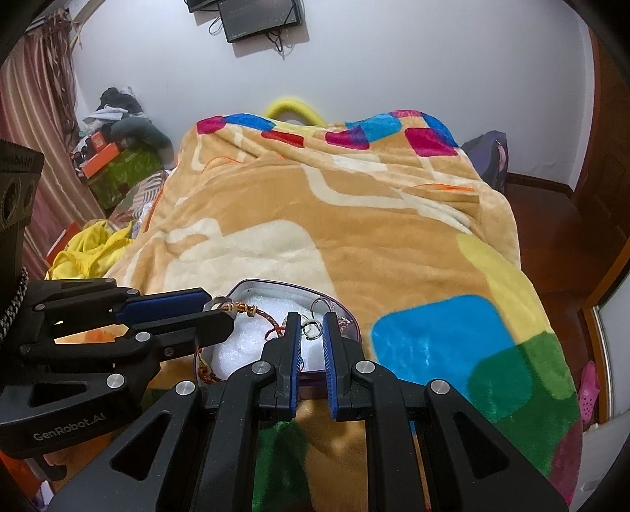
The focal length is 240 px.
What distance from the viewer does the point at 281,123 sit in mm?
664

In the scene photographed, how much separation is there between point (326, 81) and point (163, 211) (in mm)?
1073

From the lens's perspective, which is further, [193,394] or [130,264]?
[130,264]

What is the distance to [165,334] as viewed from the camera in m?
0.092

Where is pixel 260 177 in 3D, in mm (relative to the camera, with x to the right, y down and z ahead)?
(-60, -107, 295)

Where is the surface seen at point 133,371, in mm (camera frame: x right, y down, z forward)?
(-64, 41, 65)

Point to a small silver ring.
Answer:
(310, 327)

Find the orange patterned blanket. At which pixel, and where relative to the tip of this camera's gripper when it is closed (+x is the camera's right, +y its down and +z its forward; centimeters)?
(315, 205), offset (0.7, -9.6, 12.7)

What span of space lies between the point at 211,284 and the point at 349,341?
0.167 metres

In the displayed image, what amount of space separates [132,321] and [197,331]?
0.143 ft

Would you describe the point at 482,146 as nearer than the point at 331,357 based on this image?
No

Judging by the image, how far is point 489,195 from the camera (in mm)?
322

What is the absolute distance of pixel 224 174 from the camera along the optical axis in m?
0.325

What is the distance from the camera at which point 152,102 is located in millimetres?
1160

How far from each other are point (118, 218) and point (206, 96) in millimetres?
897

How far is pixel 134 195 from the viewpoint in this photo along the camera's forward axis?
948 millimetres

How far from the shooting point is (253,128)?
546mm

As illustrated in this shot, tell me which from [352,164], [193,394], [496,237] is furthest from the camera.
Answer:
[352,164]

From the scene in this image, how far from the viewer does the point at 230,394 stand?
2.54 inches

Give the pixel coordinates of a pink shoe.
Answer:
(588,389)
